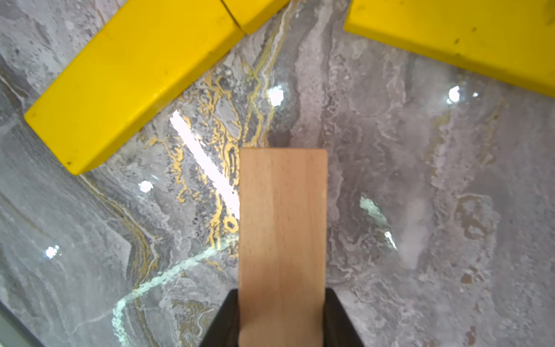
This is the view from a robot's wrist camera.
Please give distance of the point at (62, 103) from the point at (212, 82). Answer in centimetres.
5.8 cm
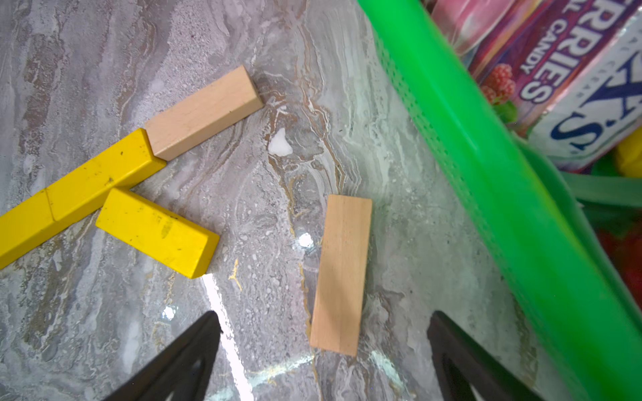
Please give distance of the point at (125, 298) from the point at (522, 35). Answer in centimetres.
28.6 cm
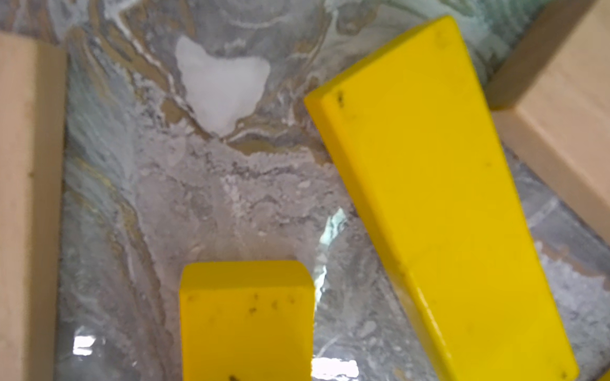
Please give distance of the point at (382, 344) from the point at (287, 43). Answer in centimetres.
7.9 cm
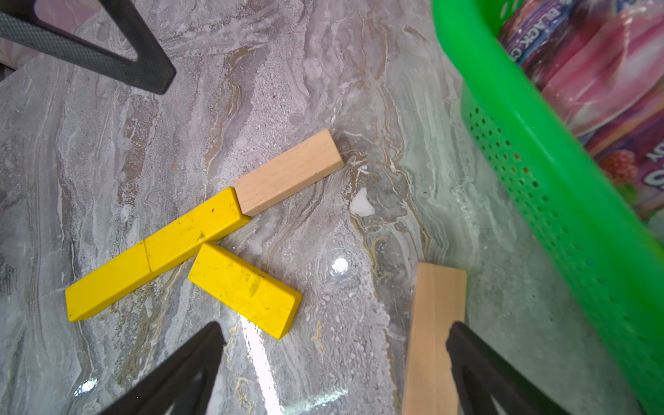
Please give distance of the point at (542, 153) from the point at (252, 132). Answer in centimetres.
20.7 cm
